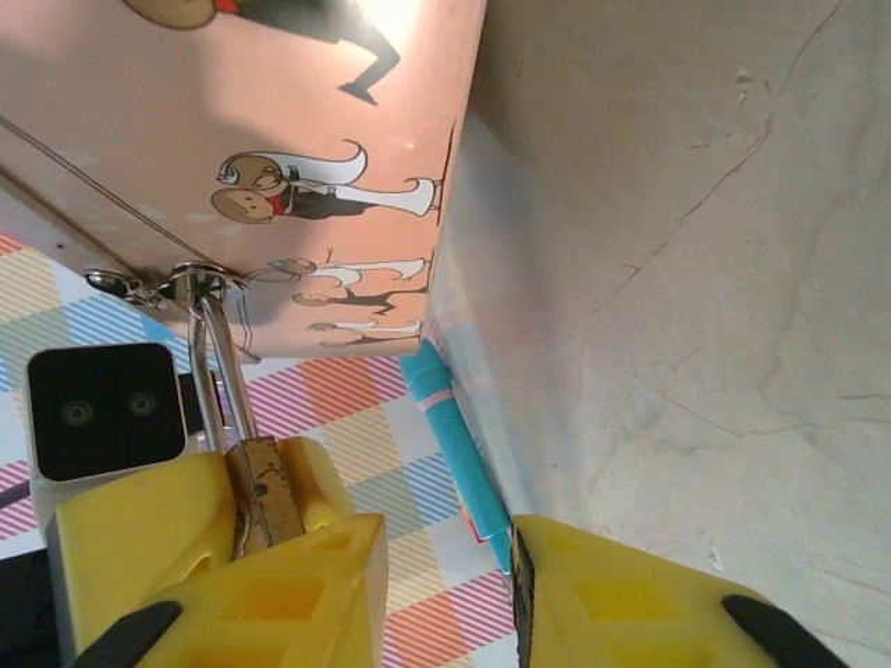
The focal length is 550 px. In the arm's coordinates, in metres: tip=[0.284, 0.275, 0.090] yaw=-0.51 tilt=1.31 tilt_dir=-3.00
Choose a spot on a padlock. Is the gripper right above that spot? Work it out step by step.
Padlock: pixel (265, 491)
Going straight down, the gripper lands at: (828, 398)
Gap right in the picture ≈ -0.020 m
Gap up in the picture ≈ -0.002 m
Picture right, in the arm's axes = (cos(yaw), sin(yaw)) = (cos(-0.51), sin(-0.51)) = (0.873, -0.488)
Picture up, in the arm's axes = (-sin(yaw), cos(yaw)) = (0.488, 0.873)
Move = gap right · picture right + gap up · picture up = -0.020 · (0.873, -0.488) + (-0.002) · (0.488, 0.873) = (-0.018, 0.008) m
New position = tip + move = (0.284, 0.275) + (-0.018, 0.008) = (0.266, 0.283) m
Length of the move = √((-0.018)² + 0.008²) = 0.01970 m
Lined up (within 0.02 m)? 0.01970 < 0.02, so yes
